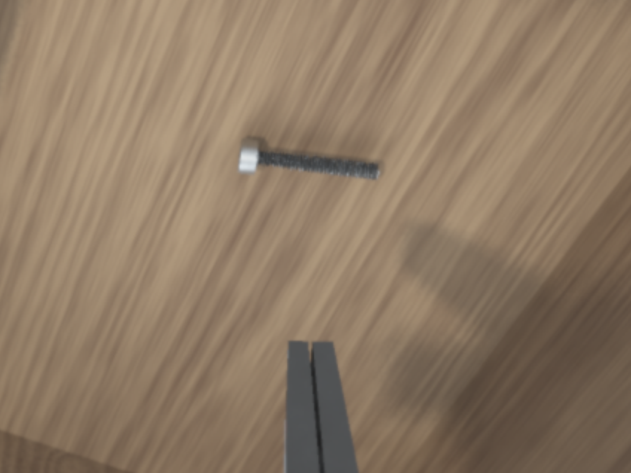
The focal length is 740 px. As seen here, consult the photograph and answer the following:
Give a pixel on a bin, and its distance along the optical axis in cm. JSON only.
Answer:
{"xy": [155, 289], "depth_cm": 26.1}

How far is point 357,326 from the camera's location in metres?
0.27

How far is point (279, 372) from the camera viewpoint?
0.924ft

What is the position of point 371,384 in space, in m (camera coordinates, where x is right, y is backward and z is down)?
(0.021, -0.286, 0.057)

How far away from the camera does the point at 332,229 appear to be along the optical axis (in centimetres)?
25.3

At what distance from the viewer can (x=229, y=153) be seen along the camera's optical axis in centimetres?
23.7

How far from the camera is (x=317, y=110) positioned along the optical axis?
0.23m

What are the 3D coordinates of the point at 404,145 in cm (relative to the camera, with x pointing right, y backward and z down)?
(2.8, -23.9, -3.0)

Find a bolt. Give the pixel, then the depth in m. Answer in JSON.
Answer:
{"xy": [302, 162], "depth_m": 0.232}

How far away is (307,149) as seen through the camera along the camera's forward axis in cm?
23.8

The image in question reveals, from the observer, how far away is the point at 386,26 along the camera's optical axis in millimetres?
220

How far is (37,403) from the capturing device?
0.932 ft
